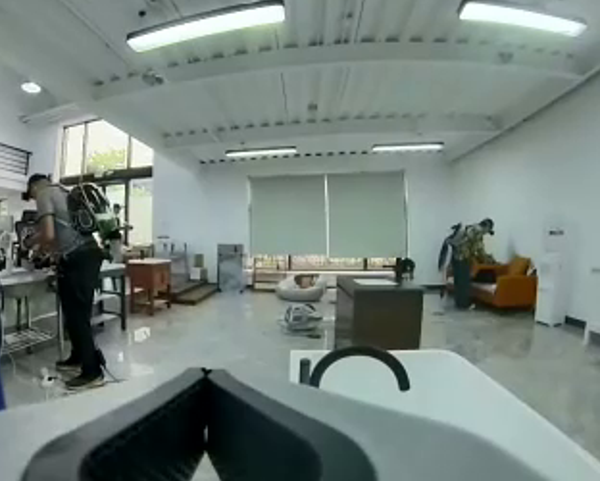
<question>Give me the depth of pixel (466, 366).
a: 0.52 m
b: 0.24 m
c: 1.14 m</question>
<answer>c</answer>
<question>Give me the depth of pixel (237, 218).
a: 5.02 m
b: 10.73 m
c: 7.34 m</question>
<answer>a</answer>
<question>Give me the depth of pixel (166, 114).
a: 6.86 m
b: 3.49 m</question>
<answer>b</answer>
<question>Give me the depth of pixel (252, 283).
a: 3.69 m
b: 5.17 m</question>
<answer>b</answer>
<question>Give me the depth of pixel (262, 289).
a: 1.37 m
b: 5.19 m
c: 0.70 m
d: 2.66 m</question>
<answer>b</answer>
